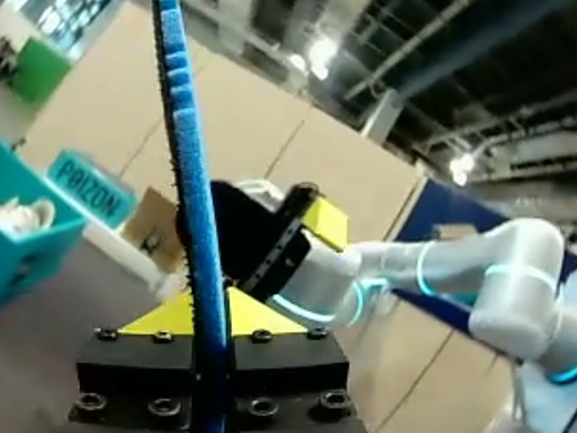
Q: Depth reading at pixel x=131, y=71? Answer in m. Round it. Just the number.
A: 2.4
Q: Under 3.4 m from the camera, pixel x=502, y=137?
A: no
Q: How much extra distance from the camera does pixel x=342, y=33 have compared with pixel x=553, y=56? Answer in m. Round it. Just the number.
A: 2.0
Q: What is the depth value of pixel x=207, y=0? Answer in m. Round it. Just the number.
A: 7.4
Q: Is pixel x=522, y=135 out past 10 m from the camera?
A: no
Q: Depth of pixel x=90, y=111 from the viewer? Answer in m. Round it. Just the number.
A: 2.4
